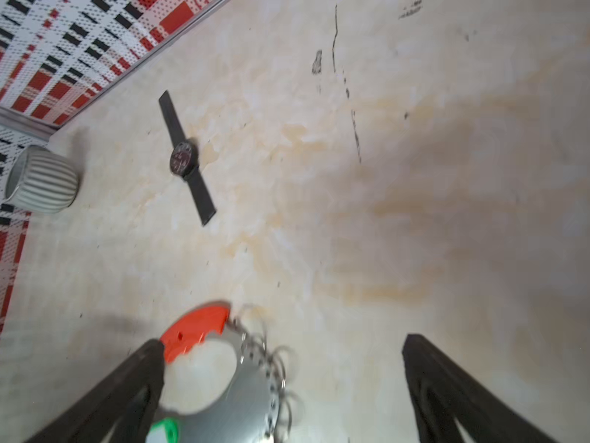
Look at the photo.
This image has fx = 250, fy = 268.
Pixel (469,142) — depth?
~15.7 centimetres
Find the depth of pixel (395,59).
~19.0 centimetres
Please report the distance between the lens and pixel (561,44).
~14.5 centimetres
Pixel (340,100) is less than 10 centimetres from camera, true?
no
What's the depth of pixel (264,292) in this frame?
~20.5 centimetres
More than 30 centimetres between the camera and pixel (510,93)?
no
